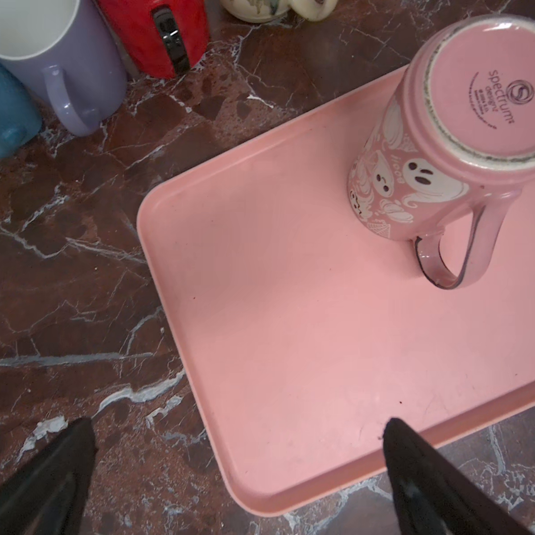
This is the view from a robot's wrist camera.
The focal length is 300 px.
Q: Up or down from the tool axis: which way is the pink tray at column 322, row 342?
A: down
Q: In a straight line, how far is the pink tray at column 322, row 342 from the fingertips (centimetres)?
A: 16.8
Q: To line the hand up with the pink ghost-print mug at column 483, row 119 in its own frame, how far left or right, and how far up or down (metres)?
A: 0.118 to the right / 0.082 up
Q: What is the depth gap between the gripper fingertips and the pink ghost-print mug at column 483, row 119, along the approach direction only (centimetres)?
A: 9.9
